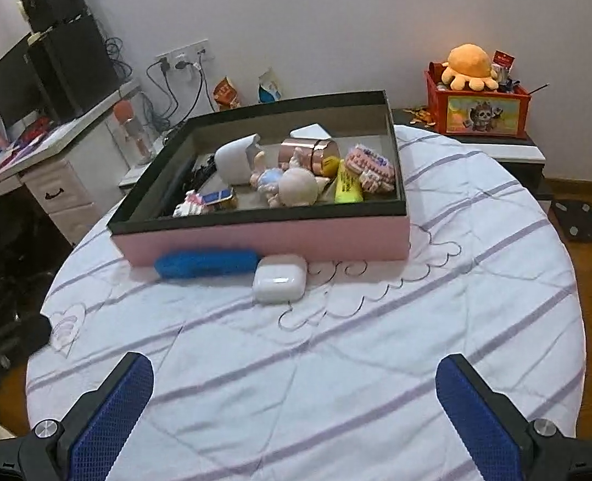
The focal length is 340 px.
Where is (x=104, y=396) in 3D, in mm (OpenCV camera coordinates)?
(-53, 42, 75)

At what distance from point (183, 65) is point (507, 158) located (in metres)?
1.195

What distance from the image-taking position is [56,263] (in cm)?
159.8

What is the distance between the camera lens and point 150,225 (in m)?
0.292

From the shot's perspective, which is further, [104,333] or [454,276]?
[104,333]

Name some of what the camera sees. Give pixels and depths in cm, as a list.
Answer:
- striped white cover (299, 379): 21.4 cm
- white earbud case (279, 280): 26.2 cm
- orange plush (469, 65): 84.0 cm
- white desk (45, 171): 92.6 cm
- blue oblong case (206, 263): 29.2 cm

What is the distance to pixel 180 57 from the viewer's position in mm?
1141

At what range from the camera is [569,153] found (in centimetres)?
110.0

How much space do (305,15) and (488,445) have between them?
1.253 metres

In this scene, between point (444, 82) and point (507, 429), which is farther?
point (444, 82)

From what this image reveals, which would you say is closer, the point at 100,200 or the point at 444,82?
the point at 444,82

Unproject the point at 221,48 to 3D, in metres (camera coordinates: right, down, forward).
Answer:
(-0.280, -0.734, 1.119)

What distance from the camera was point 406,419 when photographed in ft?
0.579

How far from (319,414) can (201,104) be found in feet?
4.436

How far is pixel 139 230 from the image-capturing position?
0.298m

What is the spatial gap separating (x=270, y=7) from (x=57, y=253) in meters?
1.718

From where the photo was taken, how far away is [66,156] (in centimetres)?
89.9

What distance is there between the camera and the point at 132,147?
115.3 cm
